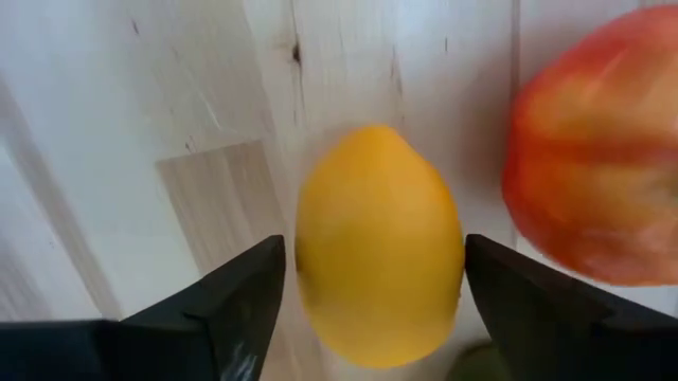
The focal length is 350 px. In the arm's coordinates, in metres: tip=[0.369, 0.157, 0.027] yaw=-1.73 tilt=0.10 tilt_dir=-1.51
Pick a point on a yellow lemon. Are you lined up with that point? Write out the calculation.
Yellow lemon: at (378, 243)
Spot straight below the gripper: (376, 250)
Error right in the image ~ -0.003 m
Error up in the image ~ 0.012 m
Image right, in the arm's axes = (cos(yaw), sin(yaw)) = (cos(-1.73), sin(-1.73)) = (-0.159, -0.987)
Image up, in the arm's axes = (-sin(yaw), cos(yaw)) = (0.987, -0.159)
Move = error right * image right + error up * image up = -0.003 * (-0.159, -0.987) + 0.012 * (0.987, -0.159) = (0.012, 0.001) m
Target = tip + move = (0.369, 0.157) + (0.012, 0.001) = (0.381, 0.158) m
Distance to move = sqrt(0.012**2 + 0.001**2) = 0.012 m
Lined up (within 0.02 m)? 0.012 < 0.02, so yes
